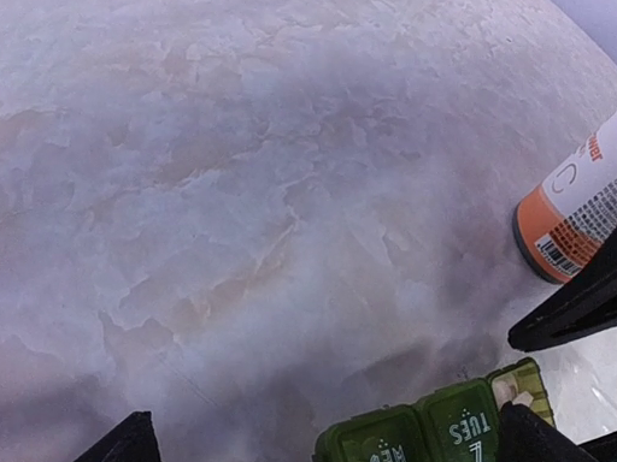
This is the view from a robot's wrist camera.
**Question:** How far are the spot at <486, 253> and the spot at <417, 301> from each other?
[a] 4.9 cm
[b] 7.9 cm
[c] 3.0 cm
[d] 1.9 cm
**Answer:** a

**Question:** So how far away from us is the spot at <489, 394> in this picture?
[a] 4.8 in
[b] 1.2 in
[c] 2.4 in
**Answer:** a

